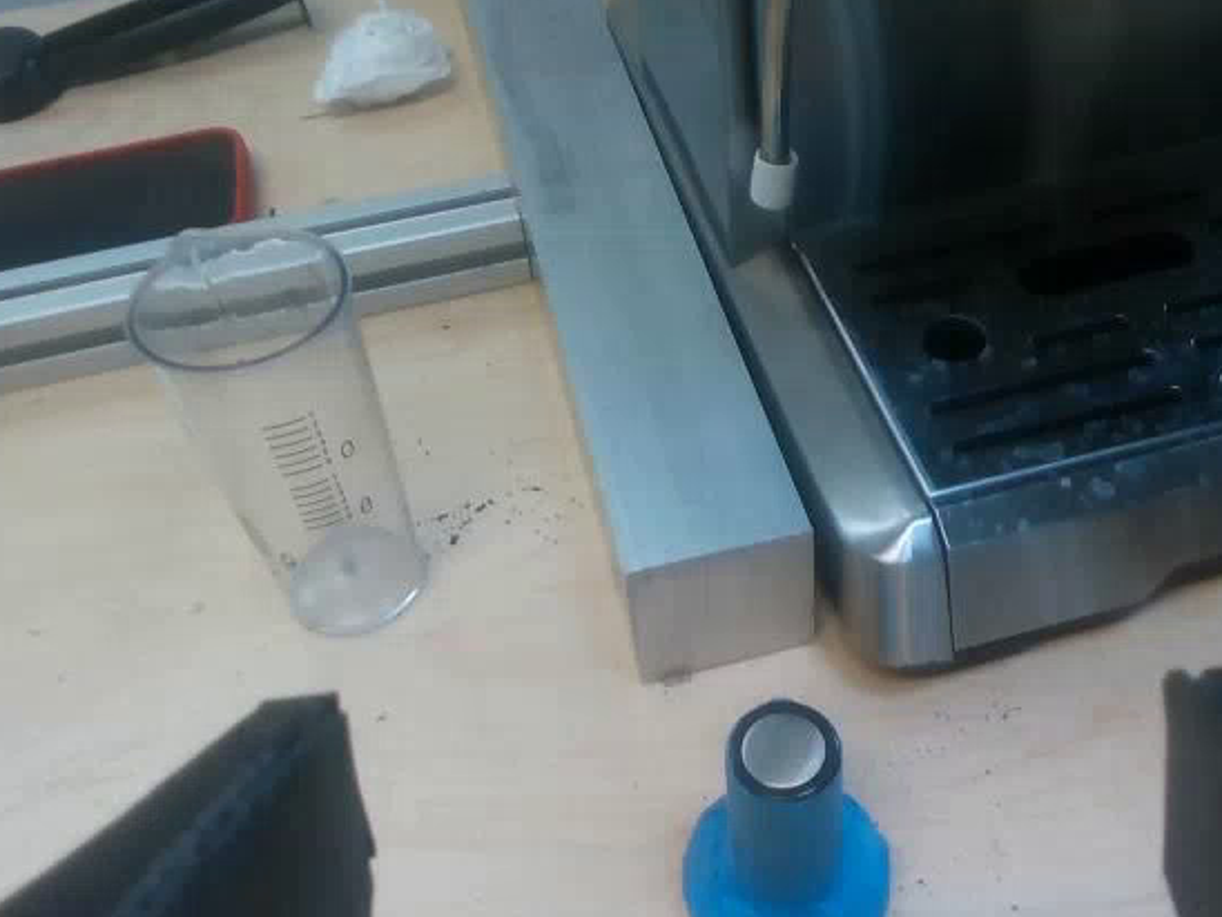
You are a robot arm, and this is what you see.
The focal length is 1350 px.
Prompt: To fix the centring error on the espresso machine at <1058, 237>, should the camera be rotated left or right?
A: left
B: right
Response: B

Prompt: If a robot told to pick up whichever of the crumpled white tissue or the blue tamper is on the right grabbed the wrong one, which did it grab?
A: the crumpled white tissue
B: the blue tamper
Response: A

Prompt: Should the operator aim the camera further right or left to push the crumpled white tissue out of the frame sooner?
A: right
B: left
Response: A

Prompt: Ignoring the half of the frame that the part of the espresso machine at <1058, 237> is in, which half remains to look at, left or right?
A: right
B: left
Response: B

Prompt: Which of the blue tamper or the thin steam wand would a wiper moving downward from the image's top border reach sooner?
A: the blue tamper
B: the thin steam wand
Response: B

